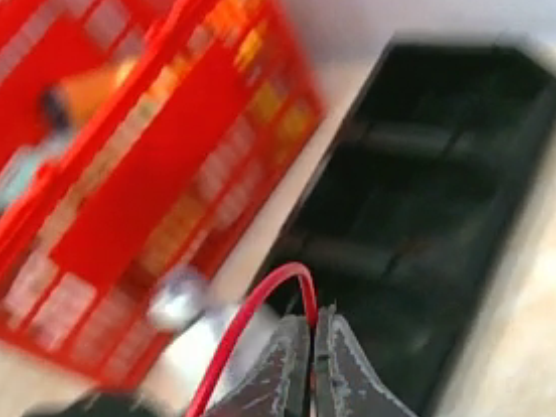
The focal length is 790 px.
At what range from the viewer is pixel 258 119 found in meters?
0.793

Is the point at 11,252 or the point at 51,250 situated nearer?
the point at 11,252

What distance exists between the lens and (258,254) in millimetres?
805

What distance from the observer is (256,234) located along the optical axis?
82.2 centimetres

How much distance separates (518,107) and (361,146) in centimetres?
15.8

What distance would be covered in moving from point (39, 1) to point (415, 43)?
42.8 centimetres

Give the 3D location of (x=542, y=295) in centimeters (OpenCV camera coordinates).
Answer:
(21.2, 6.9, 61.8)

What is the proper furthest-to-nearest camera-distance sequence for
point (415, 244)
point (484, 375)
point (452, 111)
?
point (452, 111) → point (415, 244) → point (484, 375)

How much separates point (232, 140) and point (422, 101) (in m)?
0.195

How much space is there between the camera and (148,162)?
701 millimetres

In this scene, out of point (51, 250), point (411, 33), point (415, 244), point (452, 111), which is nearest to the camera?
point (51, 250)

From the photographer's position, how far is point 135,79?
0.653m

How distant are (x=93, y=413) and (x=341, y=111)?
0.568 m

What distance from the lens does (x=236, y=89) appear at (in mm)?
757

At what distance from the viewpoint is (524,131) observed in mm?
664

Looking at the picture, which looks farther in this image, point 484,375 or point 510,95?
point 510,95

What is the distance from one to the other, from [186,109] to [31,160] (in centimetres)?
25.2

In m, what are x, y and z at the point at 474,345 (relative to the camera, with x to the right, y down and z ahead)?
(0.158, 0.110, 0.624)

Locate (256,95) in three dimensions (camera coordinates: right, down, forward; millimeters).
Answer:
(-20, -110, 779)

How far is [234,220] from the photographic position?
81.1 centimetres

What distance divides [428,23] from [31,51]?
1.446 ft

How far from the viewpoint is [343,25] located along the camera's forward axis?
2.956ft

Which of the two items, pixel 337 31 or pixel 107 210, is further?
pixel 337 31
